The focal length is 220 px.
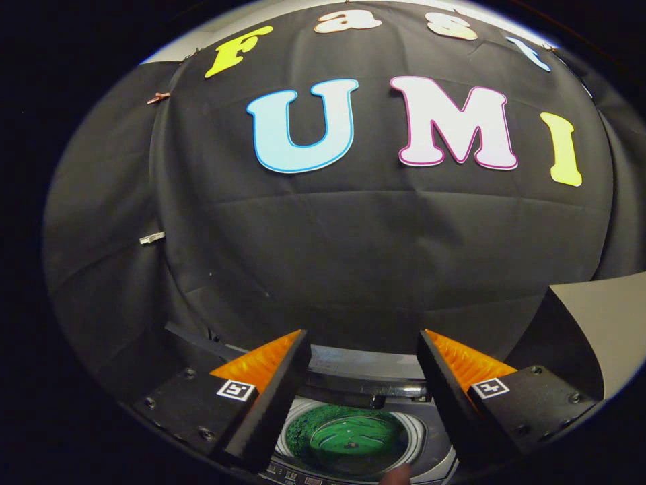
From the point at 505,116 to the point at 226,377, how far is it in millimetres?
782

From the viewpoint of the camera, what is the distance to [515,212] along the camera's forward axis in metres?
0.440

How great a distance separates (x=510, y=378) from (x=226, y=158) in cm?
76.4

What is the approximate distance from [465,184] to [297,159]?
1.474 feet

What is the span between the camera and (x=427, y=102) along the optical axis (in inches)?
16.39

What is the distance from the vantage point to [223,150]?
0.592 metres

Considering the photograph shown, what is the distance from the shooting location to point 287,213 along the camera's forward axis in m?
0.608

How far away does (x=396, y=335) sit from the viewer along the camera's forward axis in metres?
0.660

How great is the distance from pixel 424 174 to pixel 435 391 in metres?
0.535

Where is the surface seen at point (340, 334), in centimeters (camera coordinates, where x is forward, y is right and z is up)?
(71.1, 4.9, -36.8)

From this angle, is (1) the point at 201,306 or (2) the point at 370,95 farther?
(1) the point at 201,306

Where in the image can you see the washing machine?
(359, 377)

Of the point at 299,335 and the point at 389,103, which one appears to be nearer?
the point at 299,335

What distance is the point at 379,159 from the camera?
19.86 inches

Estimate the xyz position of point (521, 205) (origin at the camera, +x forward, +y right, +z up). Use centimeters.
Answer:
(42.6, 54.9, 13.4)

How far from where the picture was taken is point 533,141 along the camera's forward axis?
13.60 inches

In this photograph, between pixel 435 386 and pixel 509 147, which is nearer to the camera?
pixel 435 386

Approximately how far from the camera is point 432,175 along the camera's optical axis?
482mm
